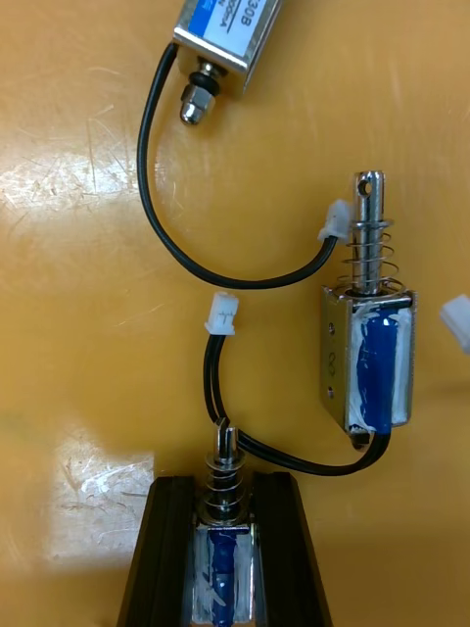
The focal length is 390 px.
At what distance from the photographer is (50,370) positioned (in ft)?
0.30

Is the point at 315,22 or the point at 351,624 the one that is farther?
the point at 351,624

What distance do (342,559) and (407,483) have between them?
2.9 cm

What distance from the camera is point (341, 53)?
76 mm

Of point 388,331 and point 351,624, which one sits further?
point 351,624

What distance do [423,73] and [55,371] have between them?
103mm

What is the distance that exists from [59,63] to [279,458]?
0.329ft

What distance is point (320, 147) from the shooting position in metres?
0.08

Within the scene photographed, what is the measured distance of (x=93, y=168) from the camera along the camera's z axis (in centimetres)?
8.0

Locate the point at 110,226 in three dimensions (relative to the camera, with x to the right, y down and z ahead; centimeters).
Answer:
(-2.5, -1.7, 8.3)

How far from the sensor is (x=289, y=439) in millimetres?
97

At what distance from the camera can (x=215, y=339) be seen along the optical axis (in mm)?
88

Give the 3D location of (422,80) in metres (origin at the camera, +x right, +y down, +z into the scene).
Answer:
(0.040, -0.046, 0.078)

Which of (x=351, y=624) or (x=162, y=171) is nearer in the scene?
(x=162, y=171)

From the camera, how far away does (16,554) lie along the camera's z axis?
0.10 m

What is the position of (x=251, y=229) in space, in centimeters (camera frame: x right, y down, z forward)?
(0.6, -1.6, 8.4)

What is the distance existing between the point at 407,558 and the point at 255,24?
134mm

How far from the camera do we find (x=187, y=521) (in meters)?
0.08

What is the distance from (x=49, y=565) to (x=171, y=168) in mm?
109

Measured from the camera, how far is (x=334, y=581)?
0.11 meters

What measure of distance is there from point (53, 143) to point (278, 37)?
0.05 m
